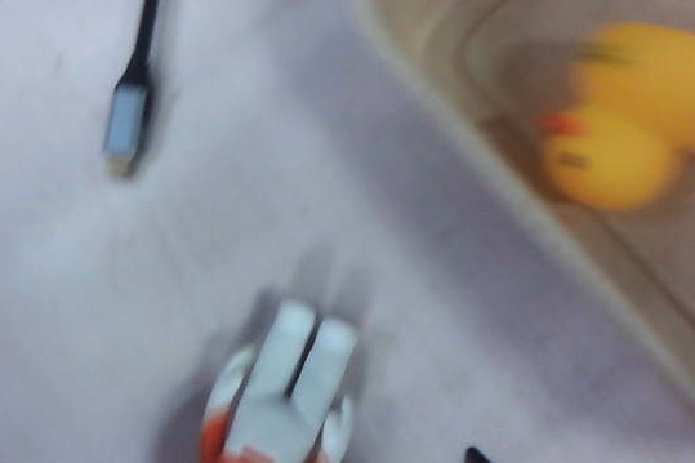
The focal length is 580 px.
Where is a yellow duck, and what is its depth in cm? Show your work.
Pixel: (615, 148)
Opposite edges: (618, 23), (618, 209)
Apparent size = 209 - 23 = 186 px
Physical size ≈ 4.5 cm
Distance = focal length · physical size / apparent size = 580 · 4.5 / 186 = 14.0 cm
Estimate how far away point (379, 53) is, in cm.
17.6
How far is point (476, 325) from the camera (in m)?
0.16
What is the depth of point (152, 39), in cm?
18.8
